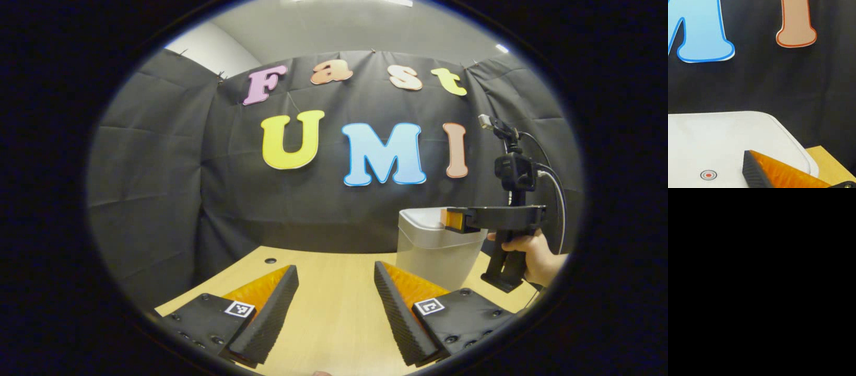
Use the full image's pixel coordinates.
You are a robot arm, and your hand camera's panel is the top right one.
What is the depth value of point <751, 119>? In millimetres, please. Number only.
295
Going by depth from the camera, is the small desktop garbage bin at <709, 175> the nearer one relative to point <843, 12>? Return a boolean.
true
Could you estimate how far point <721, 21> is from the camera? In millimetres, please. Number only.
448
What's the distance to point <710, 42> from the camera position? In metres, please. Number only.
0.454
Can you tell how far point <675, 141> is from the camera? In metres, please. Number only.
0.207
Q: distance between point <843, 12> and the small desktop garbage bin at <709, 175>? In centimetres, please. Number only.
69.3
